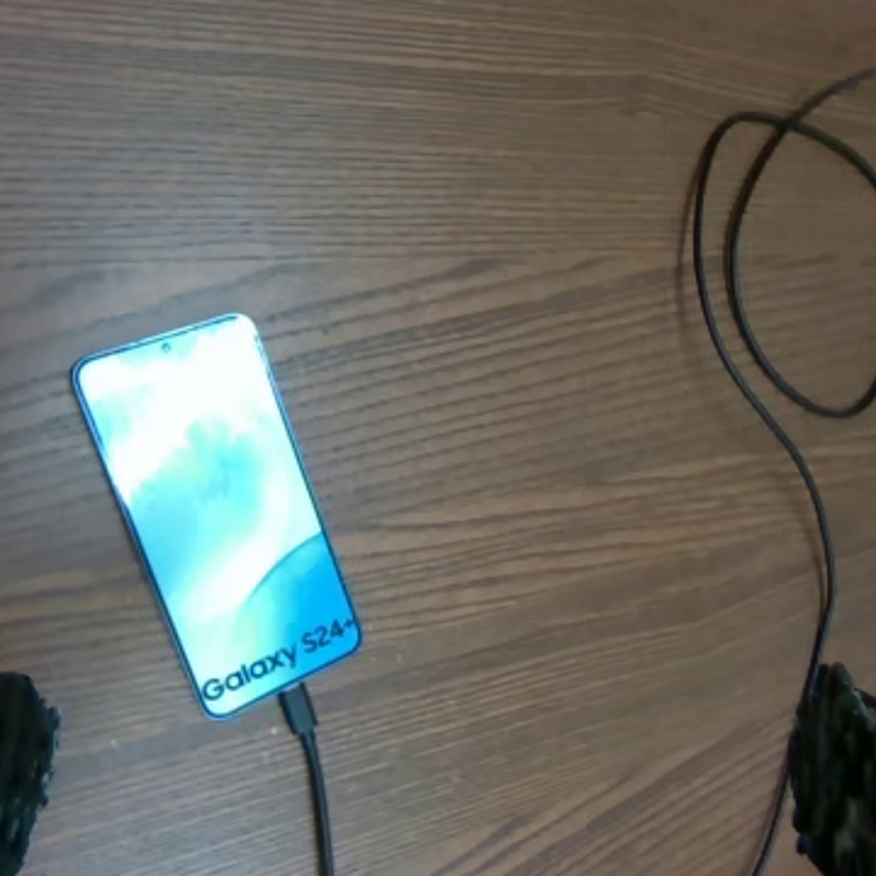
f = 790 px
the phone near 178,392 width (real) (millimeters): 74
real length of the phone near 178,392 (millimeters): 156
